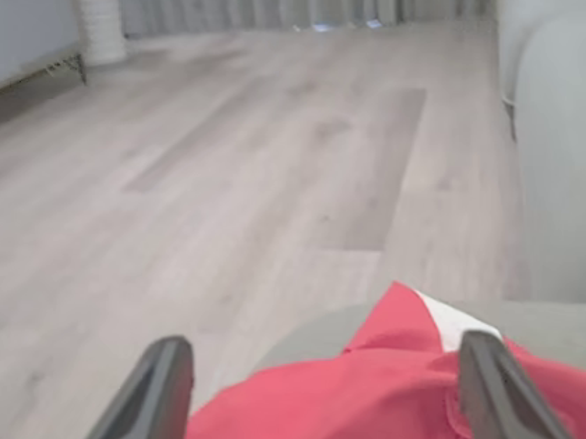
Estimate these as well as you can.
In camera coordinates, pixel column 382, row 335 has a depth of 1.1 ft.
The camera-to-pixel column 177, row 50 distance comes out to 11.5 ft.
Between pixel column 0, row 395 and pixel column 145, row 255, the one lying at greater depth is pixel column 145, row 255.
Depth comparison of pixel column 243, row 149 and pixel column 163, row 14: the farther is pixel column 163, row 14.
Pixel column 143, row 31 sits 13.2 ft from the camera.
